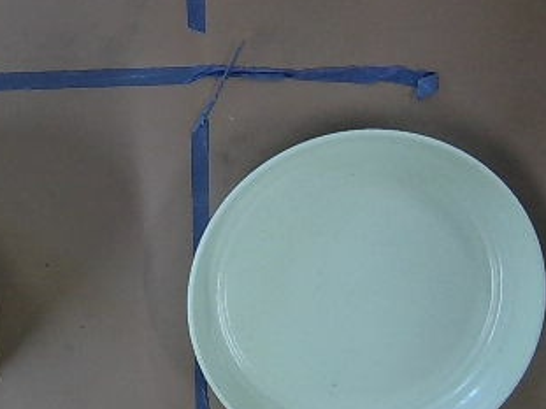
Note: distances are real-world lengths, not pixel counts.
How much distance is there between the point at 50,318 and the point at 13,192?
80 mm

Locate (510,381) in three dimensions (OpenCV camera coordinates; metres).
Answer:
(0.135, 0.102, 0.483)

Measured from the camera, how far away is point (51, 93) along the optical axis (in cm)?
45.0

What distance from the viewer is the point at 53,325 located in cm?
48.0

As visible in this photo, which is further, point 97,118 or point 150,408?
point 150,408

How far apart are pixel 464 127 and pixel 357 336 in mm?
135

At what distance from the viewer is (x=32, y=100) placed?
450 mm

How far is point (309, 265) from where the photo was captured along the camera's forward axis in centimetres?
47.4

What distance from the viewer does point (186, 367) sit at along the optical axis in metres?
0.491

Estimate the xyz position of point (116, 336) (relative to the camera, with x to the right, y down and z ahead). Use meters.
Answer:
(-0.094, 0.080, 0.484)

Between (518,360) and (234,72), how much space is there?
0.758 feet

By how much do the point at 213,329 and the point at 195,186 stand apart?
0.273 ft

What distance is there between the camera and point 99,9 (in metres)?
0.443

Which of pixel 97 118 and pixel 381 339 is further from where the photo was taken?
pixel 381 339

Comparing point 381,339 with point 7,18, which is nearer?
point 7,18

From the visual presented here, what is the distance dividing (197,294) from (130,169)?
81 mm

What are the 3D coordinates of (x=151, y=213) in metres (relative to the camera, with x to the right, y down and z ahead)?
(-0.071, 0.005, 0.469)

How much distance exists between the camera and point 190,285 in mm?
454

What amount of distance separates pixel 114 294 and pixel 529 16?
0.281 metres

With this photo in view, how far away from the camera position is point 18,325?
47.8 cm

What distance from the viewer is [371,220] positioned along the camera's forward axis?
0.471 m
